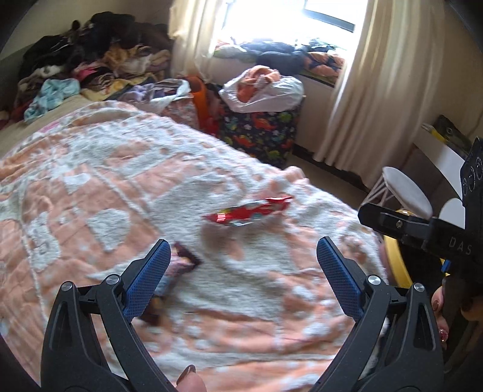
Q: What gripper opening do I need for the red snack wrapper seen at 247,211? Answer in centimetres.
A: 2.1 centimetres
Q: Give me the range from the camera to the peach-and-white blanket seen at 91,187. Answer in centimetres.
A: 19.2 centimetres
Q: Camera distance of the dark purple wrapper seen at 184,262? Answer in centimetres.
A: 15.1 centimetres
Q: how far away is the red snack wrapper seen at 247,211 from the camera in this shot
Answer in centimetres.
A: 20.9 centimetres
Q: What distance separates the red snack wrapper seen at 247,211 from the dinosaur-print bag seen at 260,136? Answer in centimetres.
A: 89.8 centimetres
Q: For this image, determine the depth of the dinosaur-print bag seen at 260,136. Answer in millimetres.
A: 1032 millimetres
